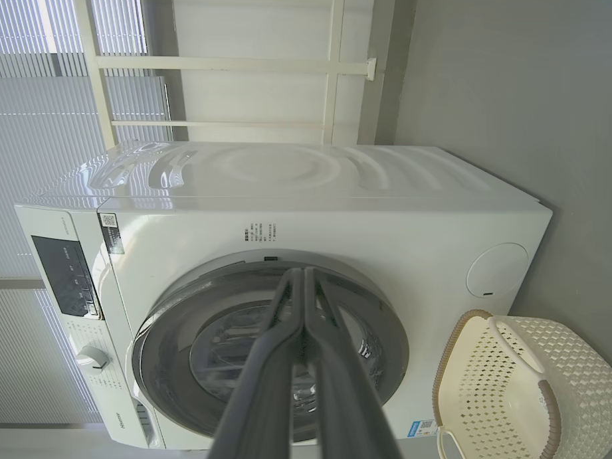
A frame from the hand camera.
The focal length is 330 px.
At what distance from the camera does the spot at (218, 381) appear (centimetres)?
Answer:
~60.1 centimetres
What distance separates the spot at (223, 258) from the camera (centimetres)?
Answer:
~47.5 centimetres
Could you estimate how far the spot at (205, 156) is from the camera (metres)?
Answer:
~0.600 metres
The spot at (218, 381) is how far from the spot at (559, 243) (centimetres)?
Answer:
~62.6 centimetres
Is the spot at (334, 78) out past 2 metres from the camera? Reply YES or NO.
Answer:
NO
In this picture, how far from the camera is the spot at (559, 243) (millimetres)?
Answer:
~524 millimetres
